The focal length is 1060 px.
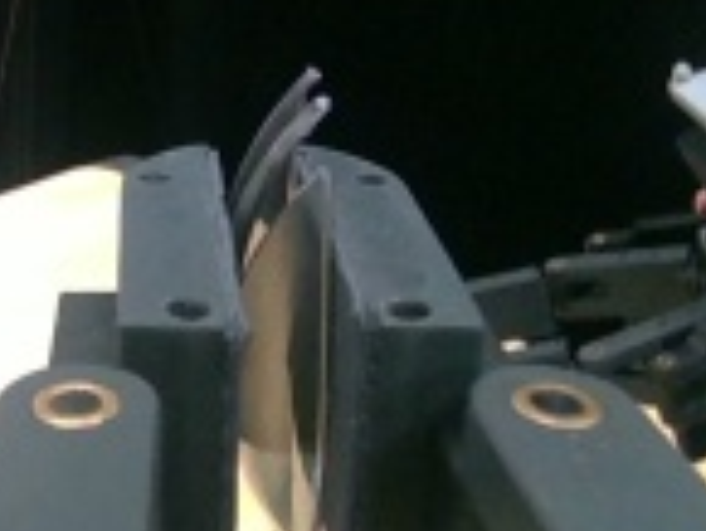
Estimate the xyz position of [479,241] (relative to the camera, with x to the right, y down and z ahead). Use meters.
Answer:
(0.156, -0.034, 1.420)

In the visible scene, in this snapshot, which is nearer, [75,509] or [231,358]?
[75,509]

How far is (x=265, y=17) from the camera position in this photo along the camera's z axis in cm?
147.1

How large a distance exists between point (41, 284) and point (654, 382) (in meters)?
0.368

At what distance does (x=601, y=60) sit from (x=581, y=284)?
0.914 metres

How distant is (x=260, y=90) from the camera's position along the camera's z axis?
1520 millimetres

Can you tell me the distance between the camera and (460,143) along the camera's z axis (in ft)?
4.550

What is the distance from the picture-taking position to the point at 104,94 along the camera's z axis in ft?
5.308

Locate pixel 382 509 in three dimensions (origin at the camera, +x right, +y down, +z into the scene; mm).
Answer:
(2, 19, 86)

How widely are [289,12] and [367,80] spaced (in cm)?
14.9

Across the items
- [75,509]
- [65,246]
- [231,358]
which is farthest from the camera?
[65,246]

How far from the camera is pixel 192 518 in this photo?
8.1 centimetres

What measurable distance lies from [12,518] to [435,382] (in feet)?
0.115

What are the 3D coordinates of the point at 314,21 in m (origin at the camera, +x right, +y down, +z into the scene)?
(-0.055, -0.332, 1.435)

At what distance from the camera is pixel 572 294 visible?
40.2 centimetres

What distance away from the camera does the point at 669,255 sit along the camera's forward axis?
0.387 metres

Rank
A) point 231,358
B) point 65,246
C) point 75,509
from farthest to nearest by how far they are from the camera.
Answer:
point 65,246 → point 231,358 → point 75,509

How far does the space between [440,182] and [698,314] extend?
108.2 cm

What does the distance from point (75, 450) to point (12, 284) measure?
547mm

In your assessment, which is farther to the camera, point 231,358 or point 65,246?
point 65,246

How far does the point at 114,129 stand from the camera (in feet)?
5.461

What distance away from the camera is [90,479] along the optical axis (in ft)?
0.205
